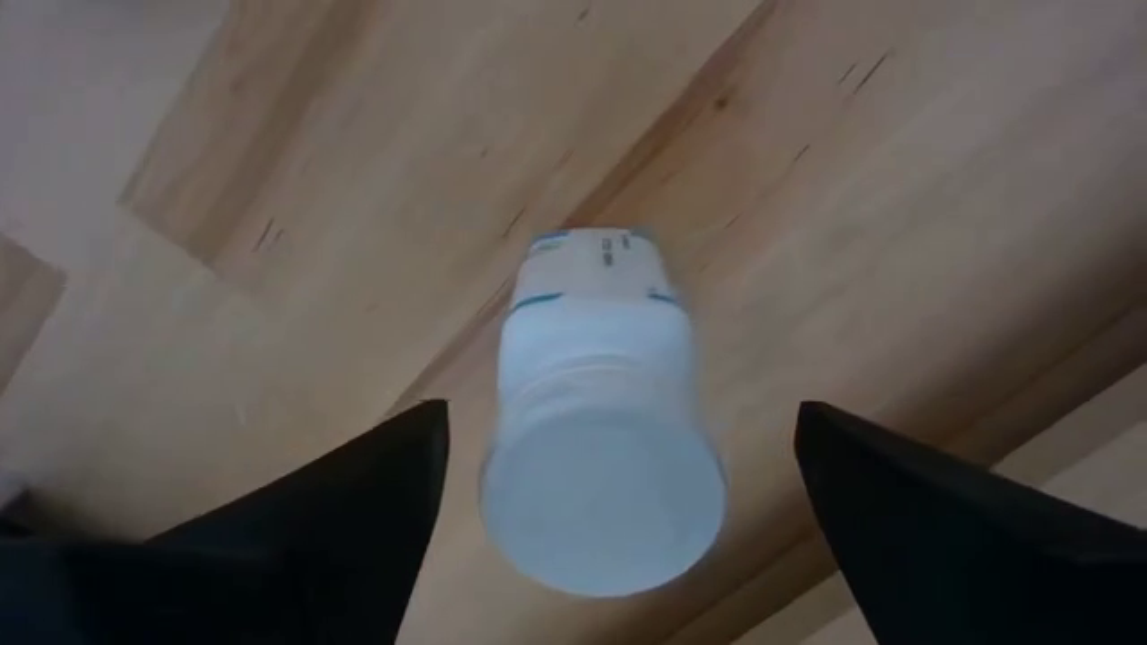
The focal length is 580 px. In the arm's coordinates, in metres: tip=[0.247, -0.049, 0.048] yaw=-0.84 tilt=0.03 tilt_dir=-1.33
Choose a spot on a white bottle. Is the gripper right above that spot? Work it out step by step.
White bottle: at (601, 455)
Where the gripper would land: (631, 429)
Offset right in the image ~ -0.008 m
Offset up in the image ~ 0.008 m, after correcting for the viewing angle (in raw pixels, the point is below the landing spot)
Image right, in the arm's axes = (cos(yaw), sin(yaw)) = (cos(-0.84), sin(-0.84)) = (0.667, -0.745)
Image up, in the arm's axes = (-sin(yaw), cos(yaw)) = (0.745, 0.667)
Move = offset right * image right + offset up * image up = -0.008 * (0.667, -0.745) + 0.008 * (0.745, 0.667) = (0.001, 0.011) m
New position = tip + move = (0.247, -0.049) + (0.001, 0.011) = (0.248, -0.038) m
Distance to move = sqrt(0.001**2 + 0.011**2) = 0.011 m
Lined up (within 0.02 m)? 0.011 < 0.02, so yes
